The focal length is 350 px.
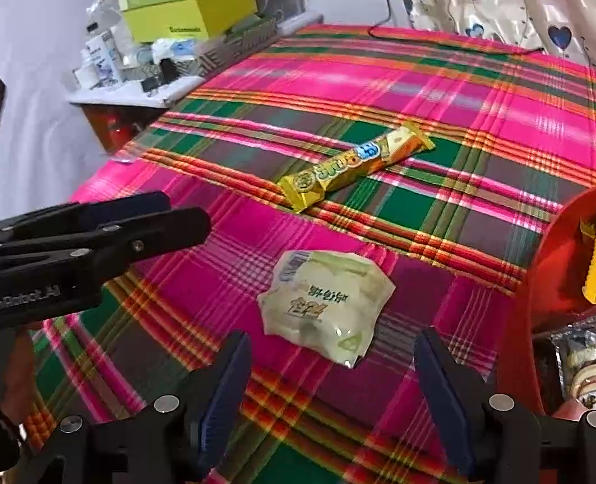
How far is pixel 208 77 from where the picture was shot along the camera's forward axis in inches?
22.55

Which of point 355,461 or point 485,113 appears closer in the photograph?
point 355,461

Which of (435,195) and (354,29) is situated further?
(354,29)

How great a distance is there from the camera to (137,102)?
23.38 inches

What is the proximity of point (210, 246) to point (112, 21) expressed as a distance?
0.743m

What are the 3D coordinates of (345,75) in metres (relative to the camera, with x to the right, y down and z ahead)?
(0.059, -0.219, 0.412)

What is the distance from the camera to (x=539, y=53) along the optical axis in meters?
0.397

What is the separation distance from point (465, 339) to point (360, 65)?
0.395m

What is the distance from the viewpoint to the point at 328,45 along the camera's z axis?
0.517m

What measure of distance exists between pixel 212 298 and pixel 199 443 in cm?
16.6

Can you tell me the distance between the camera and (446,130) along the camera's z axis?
0.961 ft

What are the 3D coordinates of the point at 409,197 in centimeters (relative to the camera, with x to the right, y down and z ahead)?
(8.3, -3.4, 24.9)

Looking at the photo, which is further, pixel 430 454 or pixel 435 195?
pixel 435 195

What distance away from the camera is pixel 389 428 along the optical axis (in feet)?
0.497

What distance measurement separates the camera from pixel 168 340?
0.709 ft

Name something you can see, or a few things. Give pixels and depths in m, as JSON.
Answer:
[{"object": "cluttered white shelf", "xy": [131, 94], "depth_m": 0.622}, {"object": "plaid tablecloth", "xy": [445, 99], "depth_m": 0.330}]

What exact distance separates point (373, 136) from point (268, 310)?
0.651ft

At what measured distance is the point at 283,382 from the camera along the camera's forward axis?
181 millimetres
